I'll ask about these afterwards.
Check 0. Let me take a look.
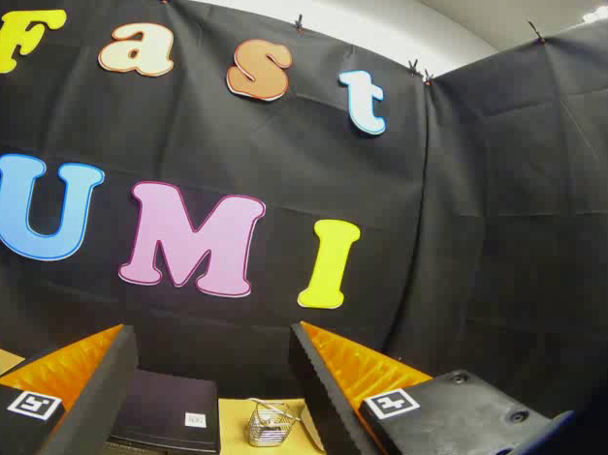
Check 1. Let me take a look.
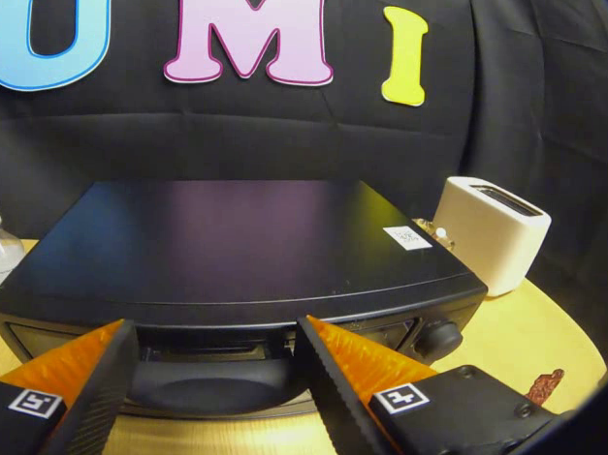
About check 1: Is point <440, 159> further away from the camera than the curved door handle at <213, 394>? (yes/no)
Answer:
yes
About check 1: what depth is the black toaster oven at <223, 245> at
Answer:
21.1 centimeters
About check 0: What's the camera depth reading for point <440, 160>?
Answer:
113.1 centimeters
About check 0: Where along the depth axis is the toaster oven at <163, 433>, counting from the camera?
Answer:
30.2 centimeters
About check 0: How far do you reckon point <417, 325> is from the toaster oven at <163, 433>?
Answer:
94.2 centimeters
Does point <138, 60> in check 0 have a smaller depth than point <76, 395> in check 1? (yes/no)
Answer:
no
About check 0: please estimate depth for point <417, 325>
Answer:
104.2 centimeters
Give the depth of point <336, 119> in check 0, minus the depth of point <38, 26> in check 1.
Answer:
65.2 centimeters
